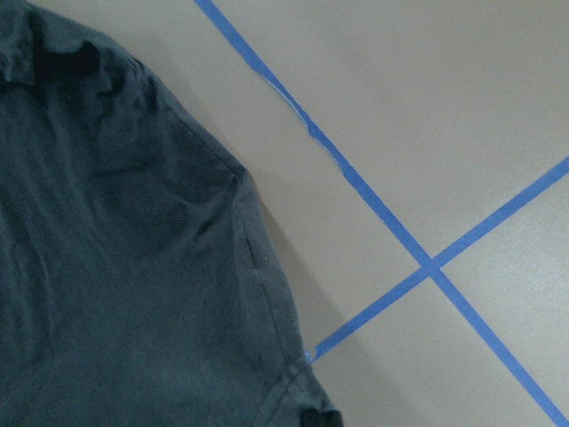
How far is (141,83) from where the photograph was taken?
30.3 centimetres

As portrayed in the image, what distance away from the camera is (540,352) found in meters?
0.333

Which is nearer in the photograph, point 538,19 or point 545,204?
point 538,19

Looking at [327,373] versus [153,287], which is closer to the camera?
[153,287]

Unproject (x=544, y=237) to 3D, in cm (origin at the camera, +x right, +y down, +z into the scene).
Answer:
(19.8, 2.0, 31.4)

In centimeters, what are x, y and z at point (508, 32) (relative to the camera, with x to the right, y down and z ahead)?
(15.6, -12.6, 28.7)

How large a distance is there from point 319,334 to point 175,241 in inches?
5.63

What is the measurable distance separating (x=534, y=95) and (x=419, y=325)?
194mm

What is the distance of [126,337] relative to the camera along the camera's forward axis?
1.101 ft

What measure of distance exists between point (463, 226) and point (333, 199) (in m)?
0.102

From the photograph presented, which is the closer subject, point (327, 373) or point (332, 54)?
point (332, 54)

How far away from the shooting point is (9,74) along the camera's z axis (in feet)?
0.996

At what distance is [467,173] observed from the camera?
1.016 ft

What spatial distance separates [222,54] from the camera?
308 millimetres

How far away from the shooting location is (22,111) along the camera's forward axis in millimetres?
317

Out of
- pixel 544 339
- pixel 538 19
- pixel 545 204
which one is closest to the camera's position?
pixel 538 19

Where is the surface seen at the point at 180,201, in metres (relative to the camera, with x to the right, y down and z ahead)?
(-0.082, -0.008, 0.322)

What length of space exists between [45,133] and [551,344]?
43.6 cm

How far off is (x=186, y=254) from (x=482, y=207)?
232mm

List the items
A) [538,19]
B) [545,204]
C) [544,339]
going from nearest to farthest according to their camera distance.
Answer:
[538,19] < [545,204] < [544,339]

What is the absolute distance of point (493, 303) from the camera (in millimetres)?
328

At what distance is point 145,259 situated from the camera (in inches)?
12.98

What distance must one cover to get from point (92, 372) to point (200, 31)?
28.7cm
